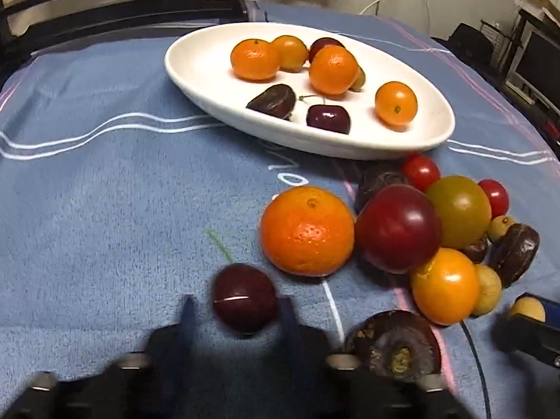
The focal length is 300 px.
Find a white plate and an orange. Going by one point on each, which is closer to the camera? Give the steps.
White plate: pixel (198, 59), depth: about 24.6 cm
Orange: pixel (305, 225), depth: about 12.0 cm
Comparison: 12.0 < 24.6
Answer: orange
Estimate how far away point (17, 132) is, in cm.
19.6
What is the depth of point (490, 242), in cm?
15.5
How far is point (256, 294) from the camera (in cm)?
11.0
